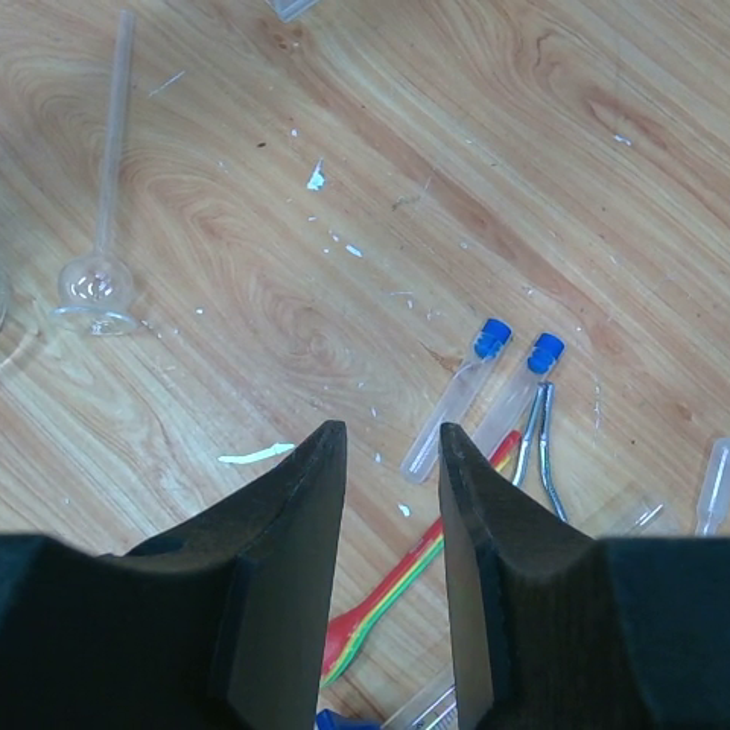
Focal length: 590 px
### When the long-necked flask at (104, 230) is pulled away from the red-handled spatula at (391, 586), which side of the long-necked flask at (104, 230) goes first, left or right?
Left.

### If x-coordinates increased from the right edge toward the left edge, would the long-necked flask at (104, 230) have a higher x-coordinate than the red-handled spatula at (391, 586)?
Yes.

